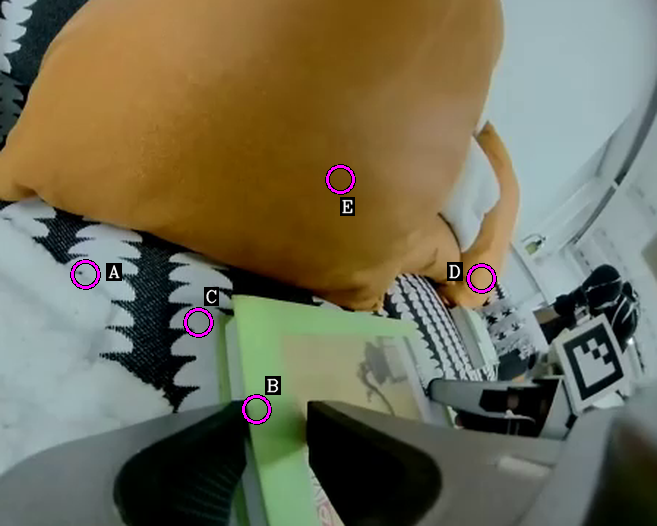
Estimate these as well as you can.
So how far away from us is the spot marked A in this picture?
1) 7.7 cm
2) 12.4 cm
1) 7.7 cm

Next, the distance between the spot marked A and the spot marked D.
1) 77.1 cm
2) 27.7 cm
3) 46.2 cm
1) 77.1 cm

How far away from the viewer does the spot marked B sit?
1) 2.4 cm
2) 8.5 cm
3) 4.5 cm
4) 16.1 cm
2) 8.5 cm

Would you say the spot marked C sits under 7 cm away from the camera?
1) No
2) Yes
1) No

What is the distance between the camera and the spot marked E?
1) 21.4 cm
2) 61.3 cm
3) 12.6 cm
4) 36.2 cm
3) 12.6 cm

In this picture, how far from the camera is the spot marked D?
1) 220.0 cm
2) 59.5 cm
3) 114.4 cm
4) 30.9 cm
2) 59.5 cm

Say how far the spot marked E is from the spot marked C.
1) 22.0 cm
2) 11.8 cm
2) 11.8 cm

